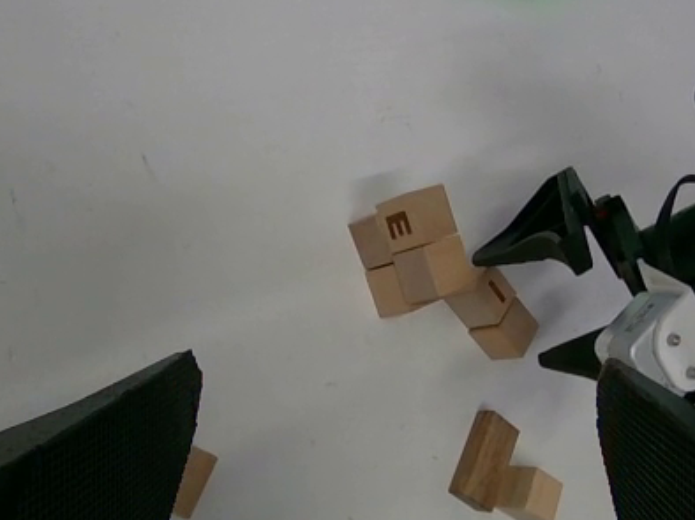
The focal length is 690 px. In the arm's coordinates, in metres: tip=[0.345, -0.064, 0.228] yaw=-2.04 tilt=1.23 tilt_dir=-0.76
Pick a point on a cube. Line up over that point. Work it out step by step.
Cube: pixel (530, 496)
Where the gripper would land: (107, 412)
Error right in the picture ≈ 0.260 m
Error up in the picture ≈ -0.041 m
Picture right, in the arm's axes = (cos(yaw), sin(yaw)) = (cos(-2.04), sin(-2.04)) = (-0.452, -0.892)
Picture up, in the arm's axes = (-sin(yaw), cos(yaw)) = (0.892, -0.452)
Move = error right × picture right + error up × picture up = 0.260 × (-0.452, -0.892) + (-0.041) × (0.892, -0.452) = (-0.154, -0.213) m
Goal = tip + move = (0.345, -0.064) + (-0.154, -0.213) = (0.191, -0.277) m
Distance to move = √((-0.154)² + (-0.213)²) = 0.263 m
Already lined up (within 0.02 m)? 0.263 ≥ 0.02, so no
